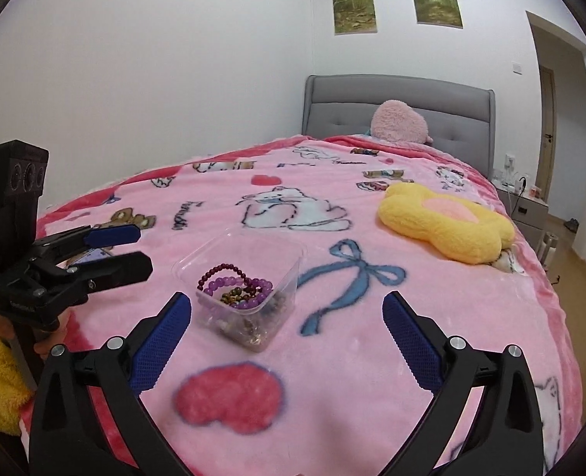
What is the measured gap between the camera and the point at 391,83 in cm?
139.7

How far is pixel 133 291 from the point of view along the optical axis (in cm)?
24.0

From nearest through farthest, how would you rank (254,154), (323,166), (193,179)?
(193,179) < (323,166) < (254,154)

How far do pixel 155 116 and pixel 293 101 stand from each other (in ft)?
3.85

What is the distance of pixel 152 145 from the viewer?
3.058ft

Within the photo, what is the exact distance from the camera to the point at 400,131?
4.405 feet

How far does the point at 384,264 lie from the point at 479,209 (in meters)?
0.31

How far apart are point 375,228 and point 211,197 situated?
372 mm

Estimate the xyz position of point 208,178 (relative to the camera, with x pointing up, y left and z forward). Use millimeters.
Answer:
(175, 249, 656)

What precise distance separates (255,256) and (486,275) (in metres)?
0.35

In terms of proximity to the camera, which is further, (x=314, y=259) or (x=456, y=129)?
(x=456, y=129)

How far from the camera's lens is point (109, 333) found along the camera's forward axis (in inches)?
7.04

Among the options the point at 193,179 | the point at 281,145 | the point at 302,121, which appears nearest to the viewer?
the point at 193,179

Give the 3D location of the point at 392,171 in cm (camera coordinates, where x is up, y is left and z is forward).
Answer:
(25.2, -38.3, 83.8)

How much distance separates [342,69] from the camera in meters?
1.63

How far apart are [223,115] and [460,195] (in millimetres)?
1272

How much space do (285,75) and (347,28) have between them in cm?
77.8

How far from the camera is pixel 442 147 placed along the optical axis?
51.02 inches

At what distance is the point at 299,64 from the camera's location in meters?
1.61

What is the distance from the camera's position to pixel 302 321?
8.99 inches

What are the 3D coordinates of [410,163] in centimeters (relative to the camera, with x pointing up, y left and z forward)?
(35.5, -57.4, 102.3)

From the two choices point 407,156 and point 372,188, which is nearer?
point 372,188

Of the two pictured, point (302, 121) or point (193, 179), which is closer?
point (193, 179)
